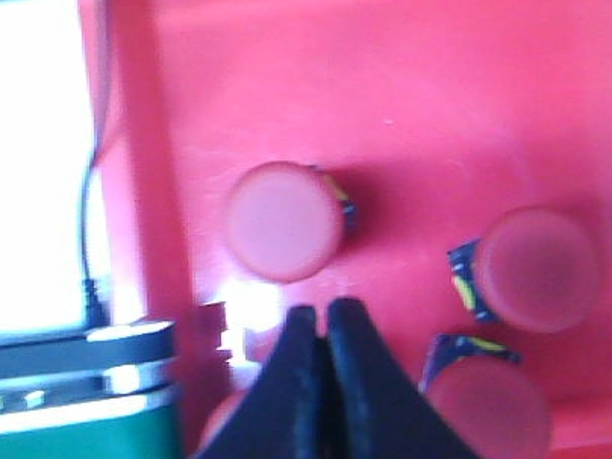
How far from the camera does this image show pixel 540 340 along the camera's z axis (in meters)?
0.300

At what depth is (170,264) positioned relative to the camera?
298 millimetres

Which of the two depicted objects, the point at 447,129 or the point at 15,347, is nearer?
the point at 15,347

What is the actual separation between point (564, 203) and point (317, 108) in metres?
0.108

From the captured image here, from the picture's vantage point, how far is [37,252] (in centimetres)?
31.4

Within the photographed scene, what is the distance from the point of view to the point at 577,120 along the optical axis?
0.992ft

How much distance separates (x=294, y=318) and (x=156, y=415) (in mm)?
148

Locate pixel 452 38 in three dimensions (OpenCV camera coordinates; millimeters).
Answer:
(61, -80, 306)

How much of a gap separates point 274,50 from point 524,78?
10.5cm

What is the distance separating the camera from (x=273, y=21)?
311 mm

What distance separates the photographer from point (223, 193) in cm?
30.9

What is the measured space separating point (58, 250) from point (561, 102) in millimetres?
217

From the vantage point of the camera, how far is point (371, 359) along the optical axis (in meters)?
0.095

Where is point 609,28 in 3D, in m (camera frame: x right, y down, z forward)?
(0.126, -0.083, 0.303)

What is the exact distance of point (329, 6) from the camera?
310 mm

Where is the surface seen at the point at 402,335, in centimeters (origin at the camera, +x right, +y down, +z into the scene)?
(3.9, 4.2, 30.4)

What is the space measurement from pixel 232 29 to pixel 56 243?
115 millimetres

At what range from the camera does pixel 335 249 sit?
0.231 metres

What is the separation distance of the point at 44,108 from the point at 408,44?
0.156 m

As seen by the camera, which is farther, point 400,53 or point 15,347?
point 400,53

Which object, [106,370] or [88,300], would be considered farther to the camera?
[88,300]
